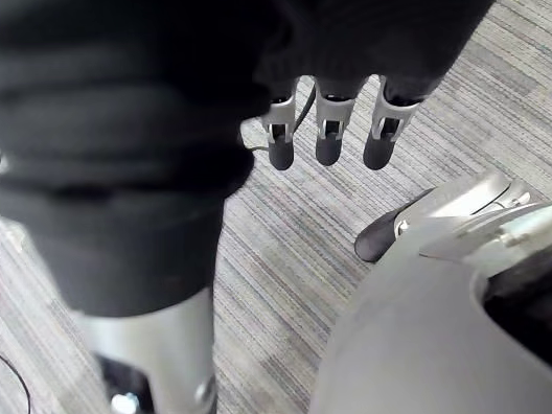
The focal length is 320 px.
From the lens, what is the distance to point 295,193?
2.006 feet

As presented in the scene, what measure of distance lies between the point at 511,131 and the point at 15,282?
3.421 ft

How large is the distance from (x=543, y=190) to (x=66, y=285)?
0.652m

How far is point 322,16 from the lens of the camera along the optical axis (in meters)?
0.068

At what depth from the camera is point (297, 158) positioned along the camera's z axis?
2.019 ft

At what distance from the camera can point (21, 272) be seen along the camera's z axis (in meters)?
0.712

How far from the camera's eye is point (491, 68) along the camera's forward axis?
0.554 meters

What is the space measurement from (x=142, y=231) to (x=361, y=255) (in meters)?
0.539

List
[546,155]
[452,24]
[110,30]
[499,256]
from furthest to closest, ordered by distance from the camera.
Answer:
1. [546,155]
2. [499,256]
3. [452,24]
4. [110,30]

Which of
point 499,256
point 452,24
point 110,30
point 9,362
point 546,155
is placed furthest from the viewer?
point 9,362

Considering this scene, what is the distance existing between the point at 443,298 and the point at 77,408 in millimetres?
780

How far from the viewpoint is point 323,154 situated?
0.192 meters

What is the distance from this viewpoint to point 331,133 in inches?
6.62

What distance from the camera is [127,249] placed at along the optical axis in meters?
0.058

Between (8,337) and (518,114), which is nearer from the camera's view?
(518,114)

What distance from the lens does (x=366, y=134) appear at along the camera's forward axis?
0.592 m

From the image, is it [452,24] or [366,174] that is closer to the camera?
[452,24]

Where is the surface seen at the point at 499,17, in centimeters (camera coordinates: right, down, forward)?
(38.0, -32.3, 56.0)

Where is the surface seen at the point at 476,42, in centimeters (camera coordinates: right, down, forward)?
(34.4, -28.2, 56.5)

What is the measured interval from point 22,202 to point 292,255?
1.831ft

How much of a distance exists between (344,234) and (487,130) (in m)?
0.294

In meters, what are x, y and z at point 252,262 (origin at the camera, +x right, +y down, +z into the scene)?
(-0.046, 0.110, 0.615)

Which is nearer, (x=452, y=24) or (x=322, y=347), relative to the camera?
(x=452, y=24)
